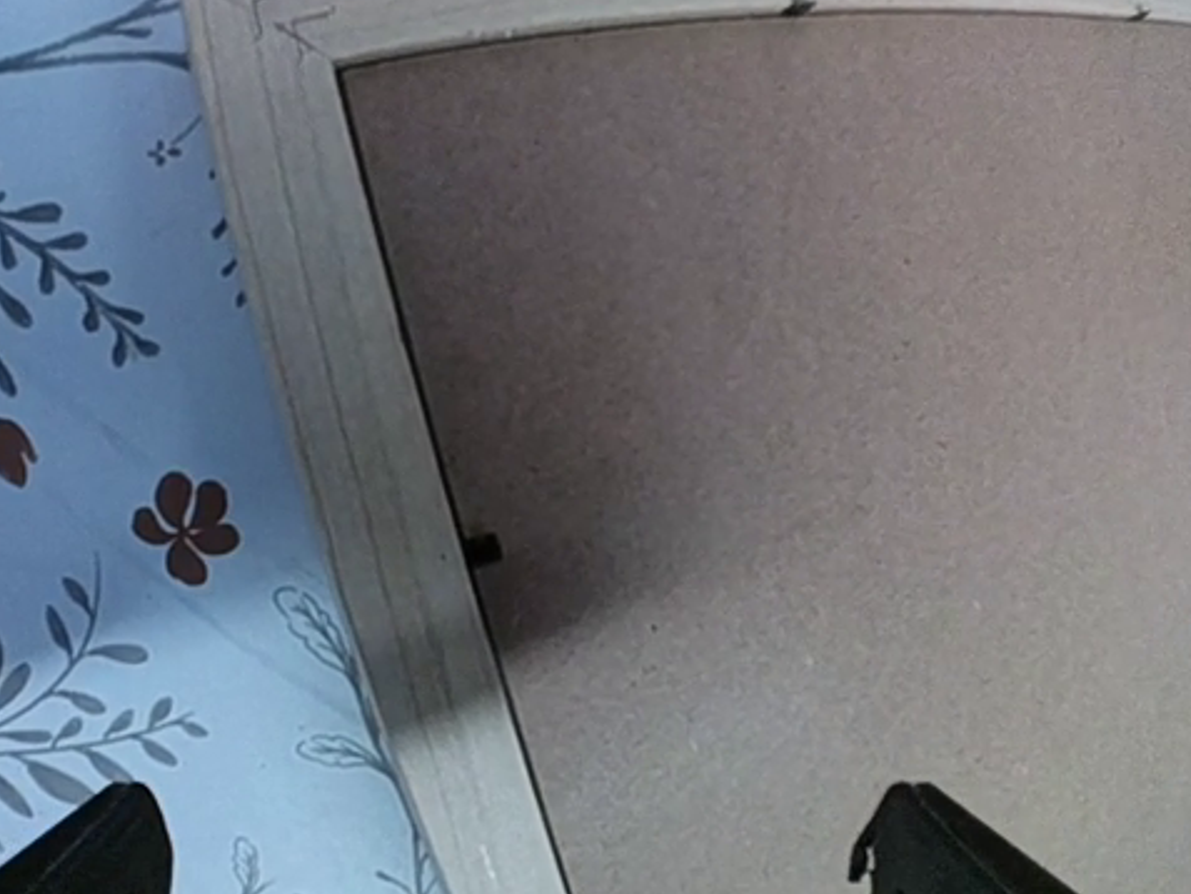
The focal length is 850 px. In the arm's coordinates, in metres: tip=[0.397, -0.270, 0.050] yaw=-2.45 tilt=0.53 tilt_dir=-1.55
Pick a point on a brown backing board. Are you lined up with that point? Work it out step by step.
Brown backing board: pixel (860, 348)
Going straight down, the gripper lands at: (466, 769)
Gap right in the image ≈ 0.074 m
Gap up in the image ≈ 0.061 m
Image right, in the arm's axes = (cos(yaw), sin(yaw)) = (cos(-2.45), sin(-2.45)) = (-0.770, -0.638)
Image up, in the arm's axes = (-sin(yaw), cos(yaw)) = (0.638, -0.770)
Move = gap right × image right + gap up × image up = 0.074 × (-0.770, -0.638) + 0.061 × (0.638, -0.770) = (-0.018, -0.094) m
New position = tip + move = (0.397, -0.270) + (-0.018, -0.094) = (0.379, -0.364) m
Distance to move = √((-0.018)² + (-0.094)²) = 0.096 m
Lined up (within 0.02 m)? 0.096 ≥ 0.02, so no
